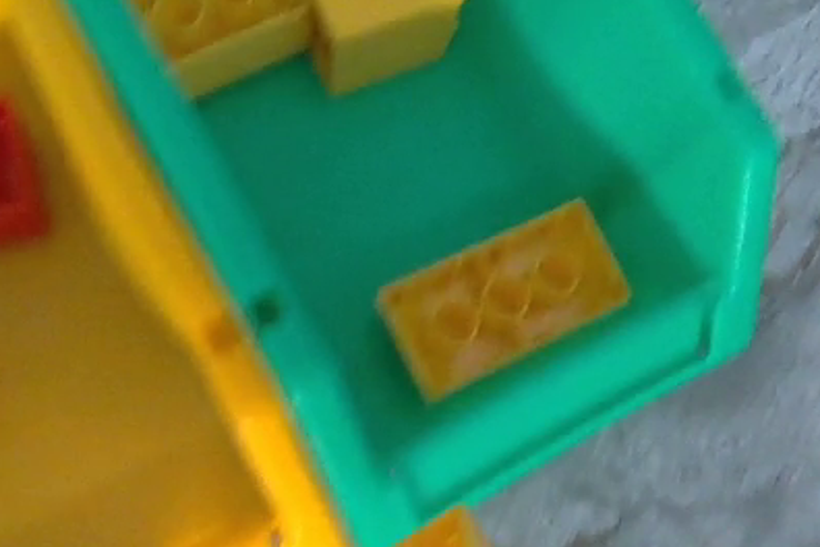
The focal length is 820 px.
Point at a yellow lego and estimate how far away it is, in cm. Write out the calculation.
Position in the image: (462, 318)
Edge pixels: (400, 349), (606, 246)
Size in the image = sqrt((606 - 400)^2 + (349 - 246)^2) = 230 px
True size ≈ 6.5 cm
Depth = focal length * true size / size in the image = 820 * 6.5 / 230 = 23.2 cm
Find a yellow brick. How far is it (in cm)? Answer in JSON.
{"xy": [218, 1], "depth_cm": 21.8}
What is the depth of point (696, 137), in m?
0.187
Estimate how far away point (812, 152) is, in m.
0.268
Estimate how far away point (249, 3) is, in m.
0.218
